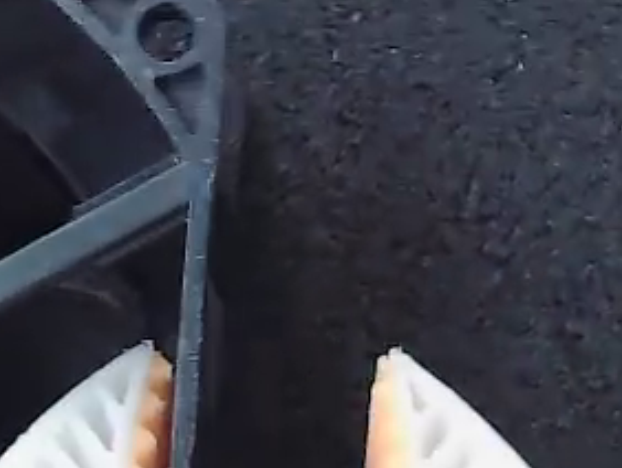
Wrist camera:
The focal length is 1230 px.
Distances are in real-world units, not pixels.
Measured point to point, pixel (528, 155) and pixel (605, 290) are 1.7 centimetres apart.
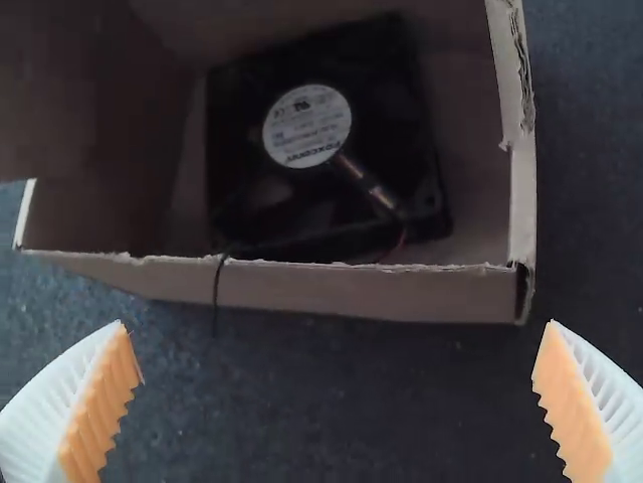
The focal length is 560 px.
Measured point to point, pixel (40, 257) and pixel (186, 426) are 10.5 centimetres apart.
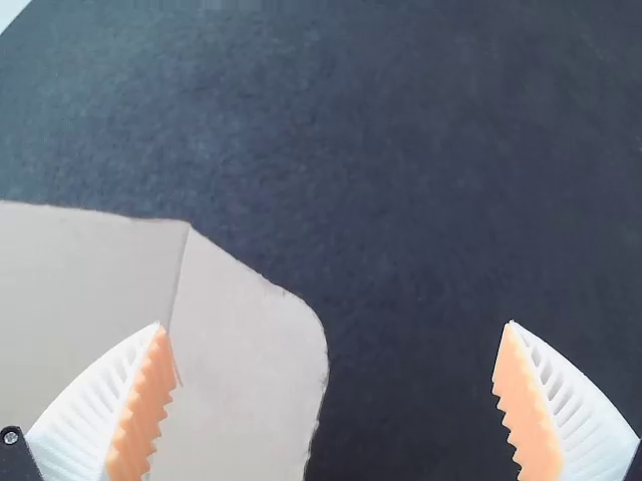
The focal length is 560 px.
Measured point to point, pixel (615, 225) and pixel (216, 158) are 30.4 centimetres apart.
